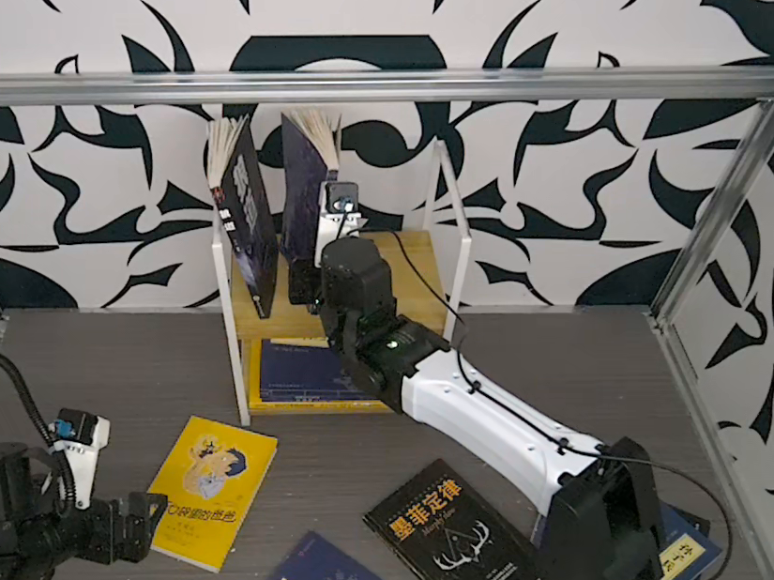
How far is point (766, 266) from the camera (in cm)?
103.7
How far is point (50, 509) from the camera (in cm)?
66.9
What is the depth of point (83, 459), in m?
0.698
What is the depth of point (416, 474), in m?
1.008
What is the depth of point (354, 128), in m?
1.016
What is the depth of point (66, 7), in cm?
89.5
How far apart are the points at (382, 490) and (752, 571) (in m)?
0.511
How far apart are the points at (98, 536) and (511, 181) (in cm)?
81.7
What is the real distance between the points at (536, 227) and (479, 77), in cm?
29.0
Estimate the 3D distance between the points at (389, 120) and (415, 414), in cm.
54.6
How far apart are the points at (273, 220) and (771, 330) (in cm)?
73.0
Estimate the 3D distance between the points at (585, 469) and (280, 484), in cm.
53.0
